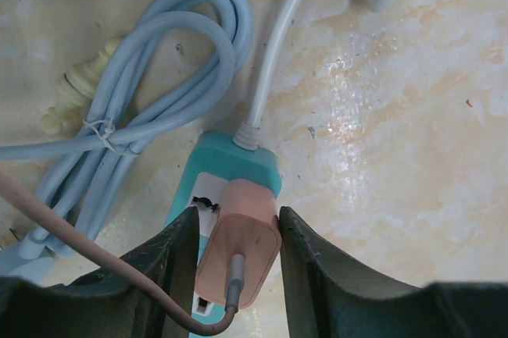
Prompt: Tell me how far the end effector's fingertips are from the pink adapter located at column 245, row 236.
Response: 1.8 centimeters

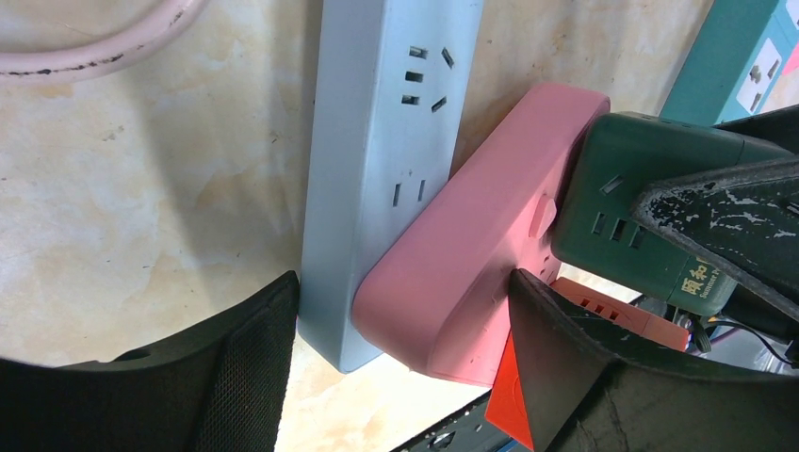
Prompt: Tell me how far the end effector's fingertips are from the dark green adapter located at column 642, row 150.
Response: 8.9 centimeters

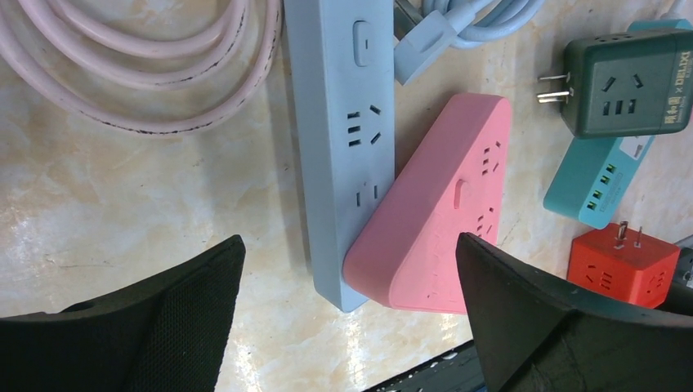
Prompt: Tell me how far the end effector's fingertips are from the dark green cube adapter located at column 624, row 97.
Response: 18.7 centimeters

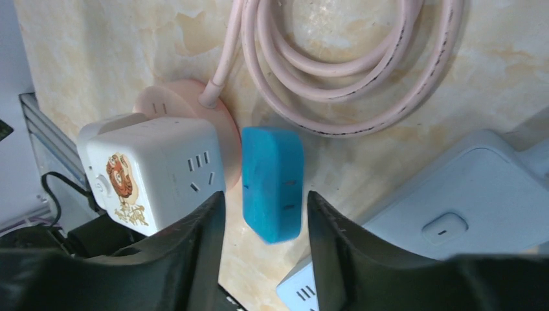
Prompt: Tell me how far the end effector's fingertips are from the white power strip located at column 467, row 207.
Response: 9.0 centimeters

